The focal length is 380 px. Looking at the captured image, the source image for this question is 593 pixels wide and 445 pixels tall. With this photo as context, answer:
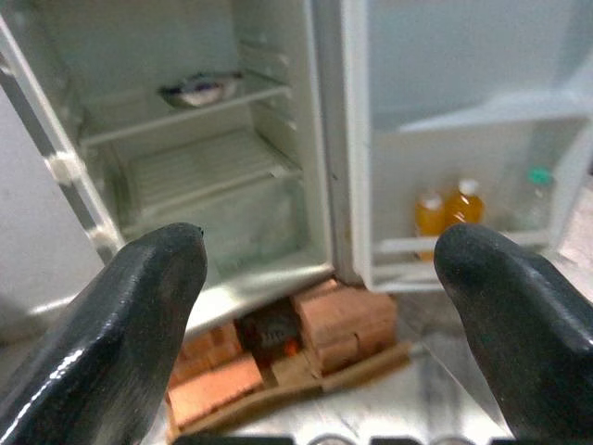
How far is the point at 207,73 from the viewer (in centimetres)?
89.1

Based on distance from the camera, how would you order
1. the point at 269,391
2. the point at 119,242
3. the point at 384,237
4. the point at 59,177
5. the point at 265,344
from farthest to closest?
the point at 265,344
the point at 269,391
the point at 384,237
the point at 119,242
the point at 59,177

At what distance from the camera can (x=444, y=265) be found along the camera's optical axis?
0.319 feet

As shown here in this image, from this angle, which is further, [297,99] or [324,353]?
[324,353]

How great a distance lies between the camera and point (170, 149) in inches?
36.06

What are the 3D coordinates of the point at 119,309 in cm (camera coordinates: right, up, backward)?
(-2.9, -1.4, -6.1)

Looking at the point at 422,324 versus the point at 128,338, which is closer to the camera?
the point at 128,338

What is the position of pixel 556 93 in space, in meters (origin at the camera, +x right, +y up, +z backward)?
(0.409, 0.205, -0.590)

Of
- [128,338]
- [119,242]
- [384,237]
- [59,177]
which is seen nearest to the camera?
[128,338]

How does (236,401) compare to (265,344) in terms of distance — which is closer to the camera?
(236,401)

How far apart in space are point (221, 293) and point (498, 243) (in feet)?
2.745

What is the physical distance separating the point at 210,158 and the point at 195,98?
21.8cm

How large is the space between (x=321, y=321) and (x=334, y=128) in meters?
0.430

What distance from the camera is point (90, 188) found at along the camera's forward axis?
0.590 metres

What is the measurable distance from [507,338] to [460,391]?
0.961 m

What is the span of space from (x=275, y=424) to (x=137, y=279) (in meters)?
0.922

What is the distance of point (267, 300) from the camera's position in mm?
872

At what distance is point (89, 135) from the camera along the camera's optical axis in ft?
2.166

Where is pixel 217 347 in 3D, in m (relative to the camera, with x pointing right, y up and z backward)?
(-0.192, -0.296, -0.890)

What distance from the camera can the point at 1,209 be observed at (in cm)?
93.0

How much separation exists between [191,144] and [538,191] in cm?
75.6

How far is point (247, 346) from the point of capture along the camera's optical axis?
103.3 centimetres

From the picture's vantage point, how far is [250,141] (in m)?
0.923
